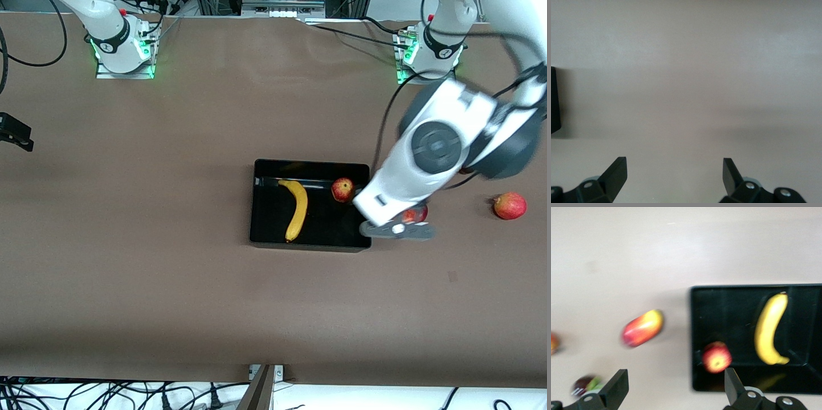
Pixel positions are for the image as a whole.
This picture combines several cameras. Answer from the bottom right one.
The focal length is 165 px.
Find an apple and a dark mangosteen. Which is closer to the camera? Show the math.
Apple: at (717, 357), depth ≈ 39.5 cm
Dark mangosteen: at (587, 385), depth ≈ 45.6 cm
Compare the depths: 39.5 < 45.6
Closer to the camera: apple
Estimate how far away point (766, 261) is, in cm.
39.0
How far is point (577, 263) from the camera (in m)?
0.418
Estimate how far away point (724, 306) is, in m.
0.422
